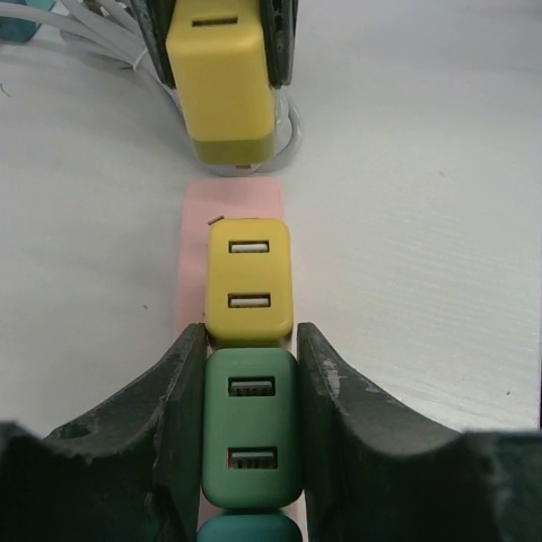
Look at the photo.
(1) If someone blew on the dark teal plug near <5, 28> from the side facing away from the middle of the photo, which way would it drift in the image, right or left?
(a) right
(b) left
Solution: a
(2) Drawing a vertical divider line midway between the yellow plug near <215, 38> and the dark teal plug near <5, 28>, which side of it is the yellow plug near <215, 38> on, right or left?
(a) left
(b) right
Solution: b
